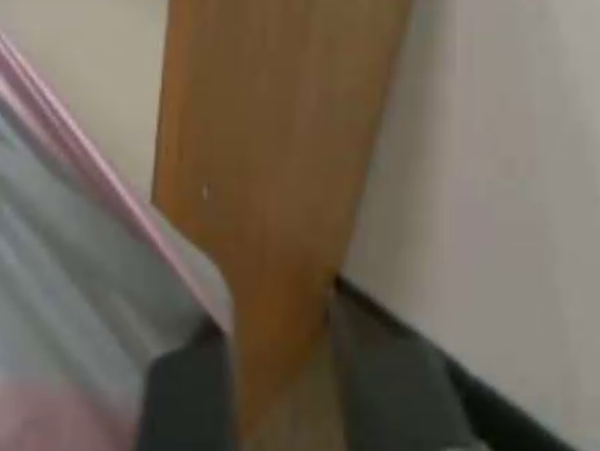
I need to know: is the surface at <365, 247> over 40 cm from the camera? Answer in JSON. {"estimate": true}
